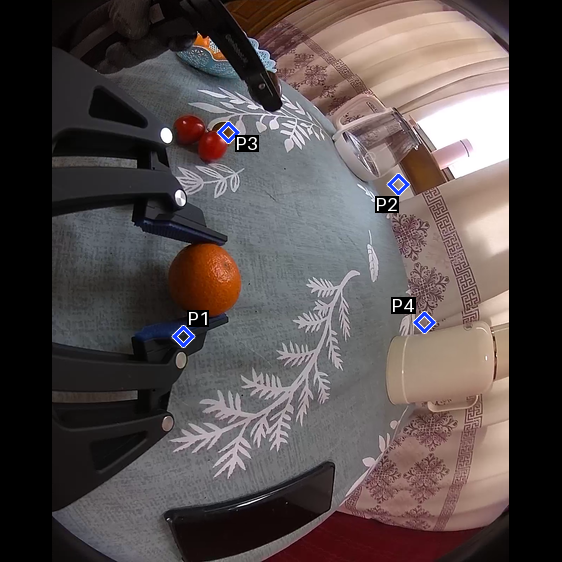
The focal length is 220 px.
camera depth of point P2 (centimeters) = 56.4
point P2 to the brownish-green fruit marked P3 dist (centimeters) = 61.0
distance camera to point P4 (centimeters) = 44.8
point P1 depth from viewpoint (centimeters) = 7.7
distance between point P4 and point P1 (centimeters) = 56.0
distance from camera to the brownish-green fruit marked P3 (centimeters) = 16.5
